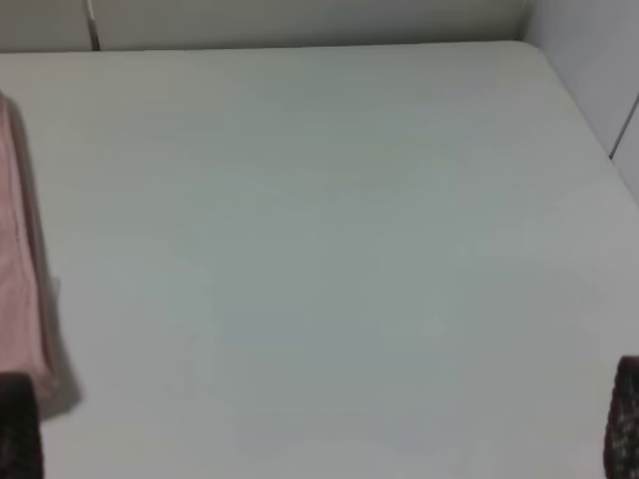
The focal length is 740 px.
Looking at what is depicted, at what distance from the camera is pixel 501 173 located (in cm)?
57.6

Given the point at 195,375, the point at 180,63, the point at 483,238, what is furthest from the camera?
the point at 180,63

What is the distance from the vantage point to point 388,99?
0.64 m

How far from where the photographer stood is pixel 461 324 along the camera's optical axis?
47.3cm

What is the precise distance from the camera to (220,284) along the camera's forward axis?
0.48m

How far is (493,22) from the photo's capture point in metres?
0.74

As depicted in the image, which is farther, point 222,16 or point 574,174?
point 222,16

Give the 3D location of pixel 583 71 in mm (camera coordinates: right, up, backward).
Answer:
(224, 143, -642)

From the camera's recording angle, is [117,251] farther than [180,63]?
No

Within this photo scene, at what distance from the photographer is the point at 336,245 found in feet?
1.68

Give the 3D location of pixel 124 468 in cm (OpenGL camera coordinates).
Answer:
(-10.2, -11.9, -39.2)

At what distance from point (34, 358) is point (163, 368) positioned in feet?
0.23

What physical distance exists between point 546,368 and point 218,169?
269 mm

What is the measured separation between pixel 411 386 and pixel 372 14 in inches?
15.79

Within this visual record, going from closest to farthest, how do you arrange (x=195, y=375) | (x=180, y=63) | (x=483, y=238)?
(x=195, y=375) < (x=483, y=238) < (x=180, y=63)

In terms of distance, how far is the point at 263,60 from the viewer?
26.42 inches

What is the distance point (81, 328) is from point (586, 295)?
1.054ft

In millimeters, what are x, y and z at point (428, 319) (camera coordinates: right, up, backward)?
(69, -50, -473)

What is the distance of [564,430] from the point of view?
427 mm

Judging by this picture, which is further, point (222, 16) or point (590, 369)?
point (222, 16)

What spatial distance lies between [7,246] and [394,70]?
0.36 metres

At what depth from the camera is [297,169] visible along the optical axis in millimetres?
565

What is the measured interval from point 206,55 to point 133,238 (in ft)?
0.77
